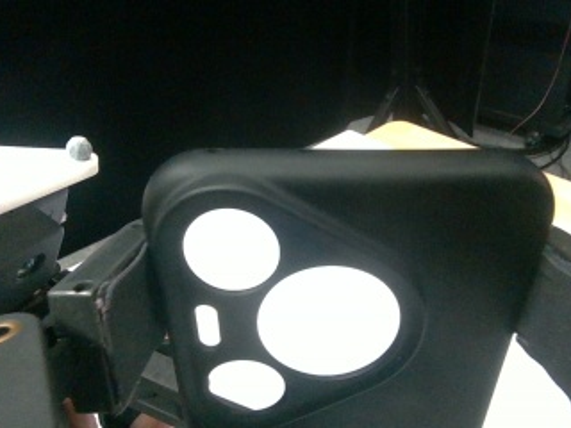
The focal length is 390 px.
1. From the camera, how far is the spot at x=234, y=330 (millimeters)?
80 millimeters
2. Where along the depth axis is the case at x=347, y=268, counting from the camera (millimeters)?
74 millimeters
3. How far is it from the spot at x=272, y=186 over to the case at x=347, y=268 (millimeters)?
21 millimeters
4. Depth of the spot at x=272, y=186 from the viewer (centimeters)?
6.8 centimeters
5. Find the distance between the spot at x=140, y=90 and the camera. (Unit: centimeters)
102.1 centimeters
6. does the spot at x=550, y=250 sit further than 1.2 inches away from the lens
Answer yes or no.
yes
